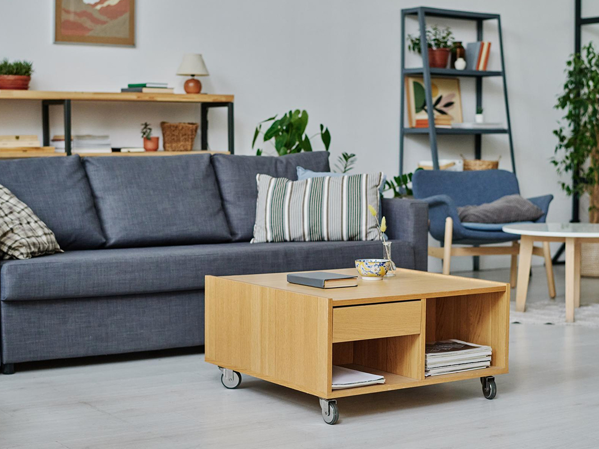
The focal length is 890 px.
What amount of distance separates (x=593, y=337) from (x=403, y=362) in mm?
1595

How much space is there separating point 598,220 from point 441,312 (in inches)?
155

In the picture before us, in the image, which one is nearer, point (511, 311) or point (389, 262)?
point (389, 262)

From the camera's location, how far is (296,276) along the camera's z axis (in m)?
3.02

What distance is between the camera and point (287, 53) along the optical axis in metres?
5.90

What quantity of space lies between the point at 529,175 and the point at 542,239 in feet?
7.76

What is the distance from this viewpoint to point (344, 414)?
9.36 ft

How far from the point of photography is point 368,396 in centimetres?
310

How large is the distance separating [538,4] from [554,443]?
17.1ft

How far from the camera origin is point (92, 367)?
357cm

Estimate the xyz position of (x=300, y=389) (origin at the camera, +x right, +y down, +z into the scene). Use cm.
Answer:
(0, 52, 280)

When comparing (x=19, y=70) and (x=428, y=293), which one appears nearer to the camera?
(x=428, y=293)

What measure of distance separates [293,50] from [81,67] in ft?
4.77

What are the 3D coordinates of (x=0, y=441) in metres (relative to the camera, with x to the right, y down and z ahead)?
(-0.85, 0.62, 2.54)

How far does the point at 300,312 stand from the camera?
280 centimetres

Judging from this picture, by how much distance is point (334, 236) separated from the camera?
4.24m

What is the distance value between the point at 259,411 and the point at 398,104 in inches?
155

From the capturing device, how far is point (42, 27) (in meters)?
5.05

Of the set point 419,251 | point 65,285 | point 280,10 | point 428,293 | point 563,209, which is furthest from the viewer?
point 563,209

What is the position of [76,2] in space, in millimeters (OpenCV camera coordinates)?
(-1280, -1272, 5128)

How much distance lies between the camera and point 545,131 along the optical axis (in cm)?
713

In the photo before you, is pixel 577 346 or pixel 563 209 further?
pixel 563 209

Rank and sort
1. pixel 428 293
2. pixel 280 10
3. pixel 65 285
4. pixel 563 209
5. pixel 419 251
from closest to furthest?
pixel 428 293 → pixel 65 285 → pixel 419 251 → pixel 280 10 → pixel 563 209
